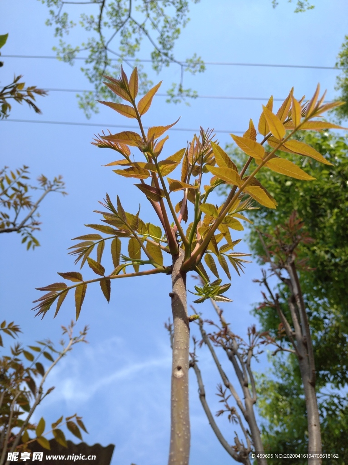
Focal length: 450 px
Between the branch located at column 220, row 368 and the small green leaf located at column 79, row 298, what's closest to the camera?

small green leaf

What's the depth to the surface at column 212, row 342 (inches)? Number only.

66.6

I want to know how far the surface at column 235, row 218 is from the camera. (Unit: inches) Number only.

31.6

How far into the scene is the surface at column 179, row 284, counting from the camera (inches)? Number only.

28.7

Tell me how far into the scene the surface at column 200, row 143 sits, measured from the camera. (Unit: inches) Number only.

31.6

